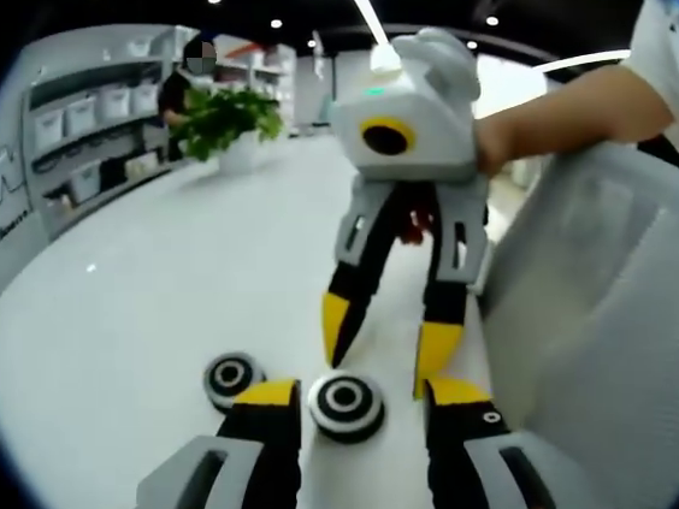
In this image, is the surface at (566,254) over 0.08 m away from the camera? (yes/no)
yes
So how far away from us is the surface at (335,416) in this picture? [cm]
Close to 11.5 cm.
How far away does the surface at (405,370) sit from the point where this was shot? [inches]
6.2 in.
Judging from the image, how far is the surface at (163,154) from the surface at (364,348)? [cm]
Around 304.4 cm, point to point.
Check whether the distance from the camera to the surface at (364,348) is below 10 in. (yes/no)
yes
